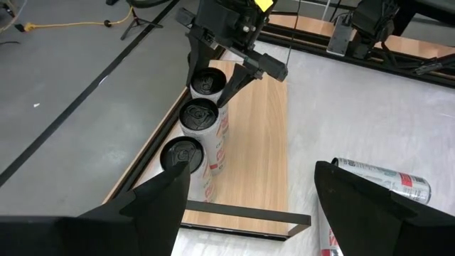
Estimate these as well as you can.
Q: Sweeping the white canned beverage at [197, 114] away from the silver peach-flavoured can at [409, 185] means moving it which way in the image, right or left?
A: left
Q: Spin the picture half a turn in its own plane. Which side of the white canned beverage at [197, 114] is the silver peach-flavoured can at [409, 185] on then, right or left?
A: left
